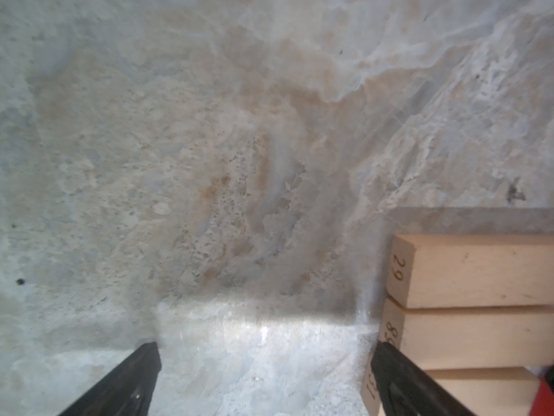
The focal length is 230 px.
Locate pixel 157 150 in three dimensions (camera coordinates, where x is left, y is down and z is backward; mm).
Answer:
(44, -19, -85)

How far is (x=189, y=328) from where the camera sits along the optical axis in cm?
9.7

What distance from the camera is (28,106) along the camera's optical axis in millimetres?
77

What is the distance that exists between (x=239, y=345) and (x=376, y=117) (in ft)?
0.35

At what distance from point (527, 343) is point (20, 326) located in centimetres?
21.6

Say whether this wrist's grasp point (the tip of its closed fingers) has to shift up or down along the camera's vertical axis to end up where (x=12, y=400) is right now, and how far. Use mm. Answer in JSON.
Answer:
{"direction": "down", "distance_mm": 24}

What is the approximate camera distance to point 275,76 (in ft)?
0.28

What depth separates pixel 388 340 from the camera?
0.10 m

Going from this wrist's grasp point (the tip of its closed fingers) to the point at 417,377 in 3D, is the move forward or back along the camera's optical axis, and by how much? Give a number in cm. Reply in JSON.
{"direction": "back", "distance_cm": 1.9}

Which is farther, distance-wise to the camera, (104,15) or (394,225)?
(394,225)

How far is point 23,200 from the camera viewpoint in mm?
81

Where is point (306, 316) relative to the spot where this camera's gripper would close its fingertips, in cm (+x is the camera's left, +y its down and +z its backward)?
(-1.8, -1.0, -1.2)

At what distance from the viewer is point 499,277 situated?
9.5 cm

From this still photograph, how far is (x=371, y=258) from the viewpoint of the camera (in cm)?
10.2

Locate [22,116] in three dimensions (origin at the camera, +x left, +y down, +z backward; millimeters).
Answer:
(88, -29, -77)

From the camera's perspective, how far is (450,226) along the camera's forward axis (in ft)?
0.34

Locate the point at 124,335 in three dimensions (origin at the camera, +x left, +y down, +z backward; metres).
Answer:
(0.066, 0.051, -0.094)

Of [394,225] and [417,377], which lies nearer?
[417,377]

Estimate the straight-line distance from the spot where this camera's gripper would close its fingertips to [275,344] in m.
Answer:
0.01

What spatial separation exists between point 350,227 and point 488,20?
0.278ft

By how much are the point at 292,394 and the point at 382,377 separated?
47 millimetres

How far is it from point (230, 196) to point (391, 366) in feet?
0.27

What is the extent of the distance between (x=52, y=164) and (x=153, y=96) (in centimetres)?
4.3

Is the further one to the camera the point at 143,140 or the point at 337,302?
the point at 337,302

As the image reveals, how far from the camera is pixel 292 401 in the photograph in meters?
0.11
